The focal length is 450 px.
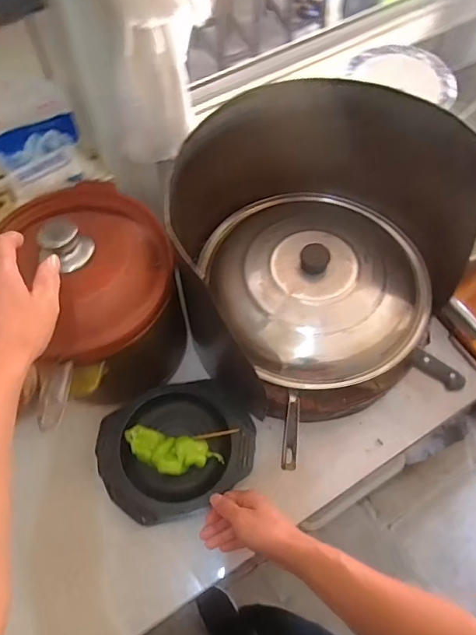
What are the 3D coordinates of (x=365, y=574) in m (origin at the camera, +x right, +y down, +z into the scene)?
(0.134, 0.272, 0.444)

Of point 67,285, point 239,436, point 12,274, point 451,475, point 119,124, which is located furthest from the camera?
point 451,475

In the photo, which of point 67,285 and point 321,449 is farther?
point 321,449

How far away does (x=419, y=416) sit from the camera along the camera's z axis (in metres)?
0.71

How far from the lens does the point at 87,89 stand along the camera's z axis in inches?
21.82

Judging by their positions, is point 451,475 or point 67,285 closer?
point 67,285

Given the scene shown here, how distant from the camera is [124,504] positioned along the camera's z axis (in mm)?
603

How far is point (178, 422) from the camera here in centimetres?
65.7

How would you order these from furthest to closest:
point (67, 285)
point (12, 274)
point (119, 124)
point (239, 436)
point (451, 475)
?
point (451, 475), point (239, 436), point (119, 124), point (67, 285), point (12, 274)

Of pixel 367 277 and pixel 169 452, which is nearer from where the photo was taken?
pixel 169 452

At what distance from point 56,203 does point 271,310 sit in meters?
0.32

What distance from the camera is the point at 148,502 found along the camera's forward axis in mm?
602

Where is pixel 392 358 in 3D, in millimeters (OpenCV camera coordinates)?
(225, 62, 651)

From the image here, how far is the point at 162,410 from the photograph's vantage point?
65.6cm

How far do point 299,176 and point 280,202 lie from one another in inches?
3.36

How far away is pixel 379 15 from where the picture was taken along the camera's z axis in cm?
75.7

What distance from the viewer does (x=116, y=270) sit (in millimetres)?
502

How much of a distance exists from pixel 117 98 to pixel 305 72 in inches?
14.09

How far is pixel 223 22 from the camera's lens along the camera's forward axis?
2.27 meters

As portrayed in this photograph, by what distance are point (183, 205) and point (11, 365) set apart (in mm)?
575

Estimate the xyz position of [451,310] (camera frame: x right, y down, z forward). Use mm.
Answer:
(354, -9, 753)

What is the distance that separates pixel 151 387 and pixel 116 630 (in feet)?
1.09

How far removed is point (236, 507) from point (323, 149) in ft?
1.90
